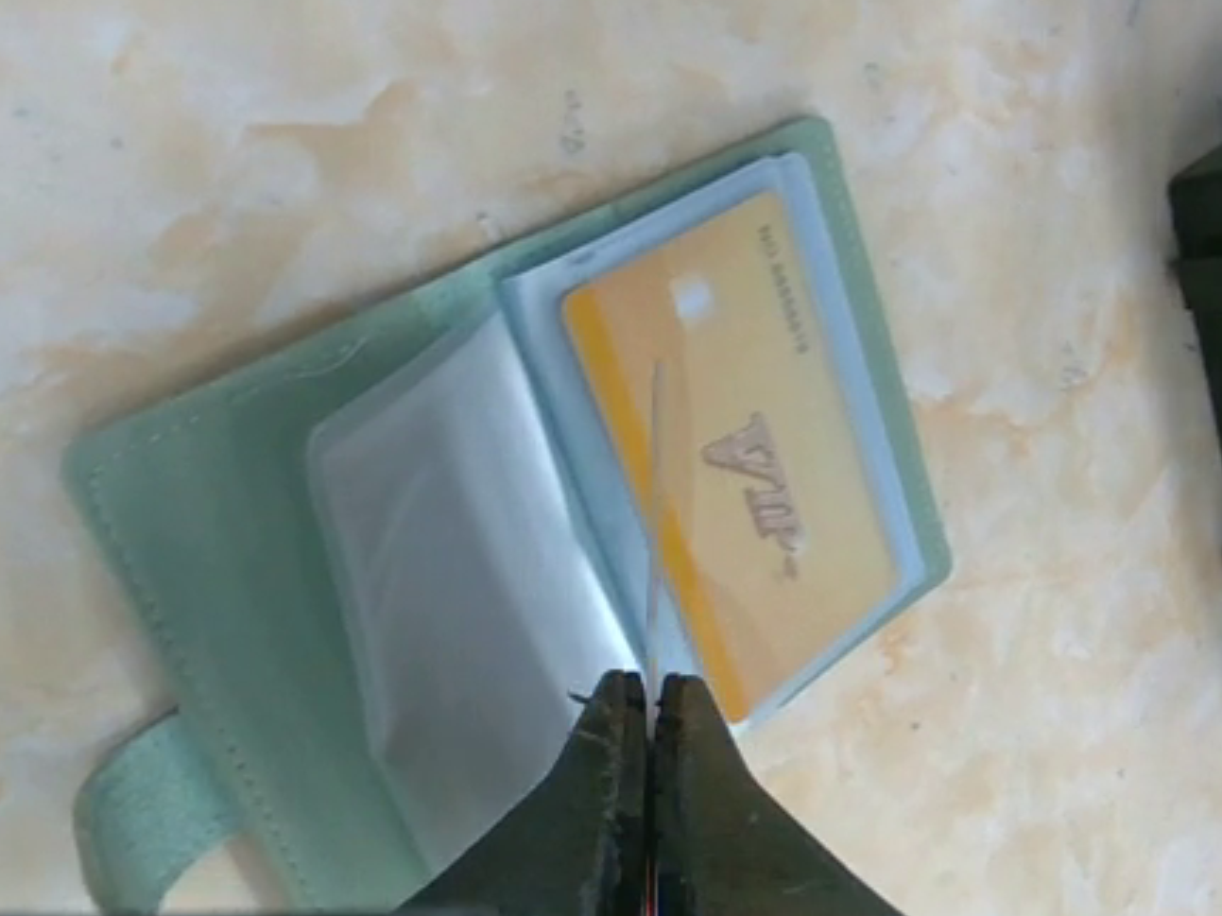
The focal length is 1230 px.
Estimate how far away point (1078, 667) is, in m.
0.32
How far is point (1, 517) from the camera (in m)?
0.16
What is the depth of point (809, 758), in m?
0.26
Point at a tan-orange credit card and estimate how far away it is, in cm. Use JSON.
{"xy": [698, 319], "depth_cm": 21.6}
